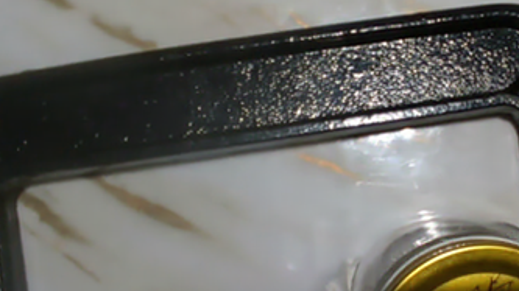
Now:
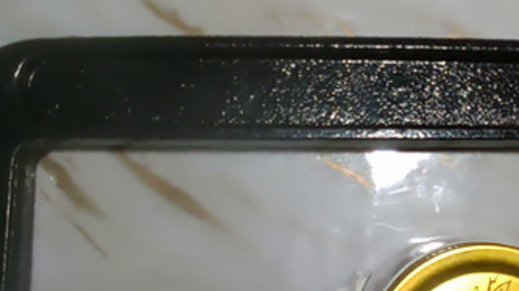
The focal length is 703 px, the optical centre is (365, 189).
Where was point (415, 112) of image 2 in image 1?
[380, 95]
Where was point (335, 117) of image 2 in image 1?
[301, 112]
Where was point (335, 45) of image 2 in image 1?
[290, 40]
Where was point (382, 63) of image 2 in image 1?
[340, 50]
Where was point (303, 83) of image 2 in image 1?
[264, 82]
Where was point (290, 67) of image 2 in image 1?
[249, 68]
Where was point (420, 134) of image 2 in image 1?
[387, 117]
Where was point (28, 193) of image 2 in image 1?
[13, 232]
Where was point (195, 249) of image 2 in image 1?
[185, 261]
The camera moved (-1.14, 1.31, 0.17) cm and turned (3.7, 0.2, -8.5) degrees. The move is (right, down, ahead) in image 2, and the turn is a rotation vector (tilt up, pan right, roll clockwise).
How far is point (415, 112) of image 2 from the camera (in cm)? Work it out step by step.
Match in image 1: (380, 95)
Lens distortion: small
With the camera's turn undone = (380, 95) rotated by (-3.7, -0.2, 8.5) degrees = (388, 144)
Disparity in y = 144 - 112 = 32 px
Pixels from centre = 144 - 189 = -45 px
Depth = (focal length × move down - pixels from centre × move ahead) / disparity = (703 × 1.31 - (-45) × 0.17) / 32 = (920.93 - (-7.65)) / 32 = 928.58 / 32 = 29.0 cm
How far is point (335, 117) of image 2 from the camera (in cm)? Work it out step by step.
Match in image 1: (301, 112)
Lens distortion: small
With the camera's turn undone = (301, 112) rotated by (-3.7, -0.2, 8.5) degrees = (308, 149)
Disparity in y = 149 - 117 = 32 px
Pixels from centre = 149 - 189 = -40 px
Depth = (focal length × move down - pixels from centre × move ahead) / disparity = (703 × 1.31 - (-40) × 0.17) / 32 = (920.93 - (-6.8)) / 32 = 927.73 / 32 = 29.0 cm
